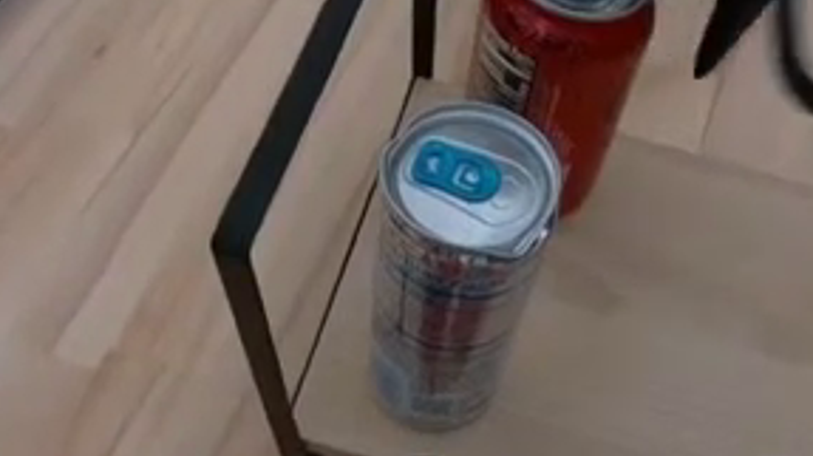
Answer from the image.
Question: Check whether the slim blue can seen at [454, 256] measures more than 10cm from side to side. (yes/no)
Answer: no

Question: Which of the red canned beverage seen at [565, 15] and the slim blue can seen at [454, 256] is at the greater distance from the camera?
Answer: the red canned beverage

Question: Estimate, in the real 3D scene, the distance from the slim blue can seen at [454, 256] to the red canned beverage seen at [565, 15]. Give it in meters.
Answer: 0.107m

